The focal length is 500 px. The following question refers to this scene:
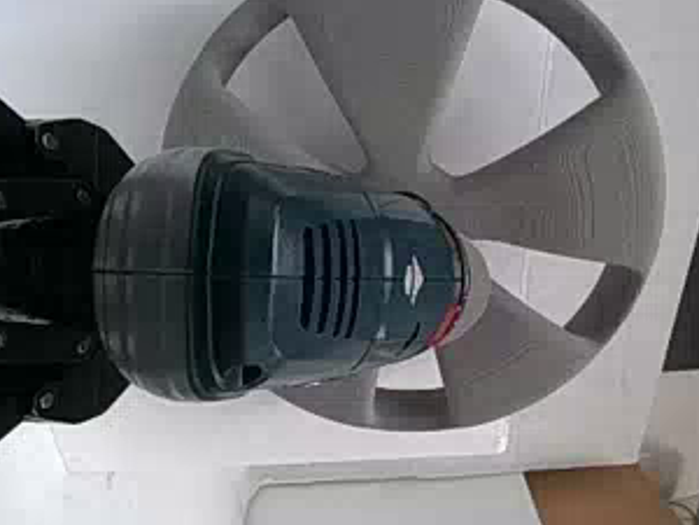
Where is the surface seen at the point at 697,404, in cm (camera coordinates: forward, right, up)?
(127.3, 91.8, -37.4)

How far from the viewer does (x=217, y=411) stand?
42.6 cm

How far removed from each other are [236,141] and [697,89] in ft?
3.169

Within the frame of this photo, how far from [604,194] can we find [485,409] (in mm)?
152

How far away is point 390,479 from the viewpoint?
1228 mm

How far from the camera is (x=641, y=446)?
1.328 metres

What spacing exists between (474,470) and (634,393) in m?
0.426

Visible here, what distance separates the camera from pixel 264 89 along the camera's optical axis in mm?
312

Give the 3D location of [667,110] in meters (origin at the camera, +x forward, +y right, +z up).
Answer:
(0.902, 0.587, 0.279)

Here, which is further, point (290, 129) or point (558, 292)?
point (558, 292)

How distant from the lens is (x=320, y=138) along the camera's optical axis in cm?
32.3

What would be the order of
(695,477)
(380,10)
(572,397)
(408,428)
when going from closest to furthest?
1. (380,10)
2. (408,428)
3. (572,397)
4. (695,477)

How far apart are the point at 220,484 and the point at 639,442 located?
1.004 metres

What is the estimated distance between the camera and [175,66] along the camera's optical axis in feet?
1.077

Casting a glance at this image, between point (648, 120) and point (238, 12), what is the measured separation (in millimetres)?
219

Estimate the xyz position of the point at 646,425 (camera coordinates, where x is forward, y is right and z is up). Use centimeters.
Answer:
(129.7, 79.4, -43.6)

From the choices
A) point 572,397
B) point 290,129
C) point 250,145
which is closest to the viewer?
point 250,145

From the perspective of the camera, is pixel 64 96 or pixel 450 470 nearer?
pixel 64 96

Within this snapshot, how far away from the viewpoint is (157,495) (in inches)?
25.81

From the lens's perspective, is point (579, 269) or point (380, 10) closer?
point (380, 10)

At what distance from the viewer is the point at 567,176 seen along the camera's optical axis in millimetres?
264

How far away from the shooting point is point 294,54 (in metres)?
0.305

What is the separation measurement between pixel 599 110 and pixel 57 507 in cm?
51.0
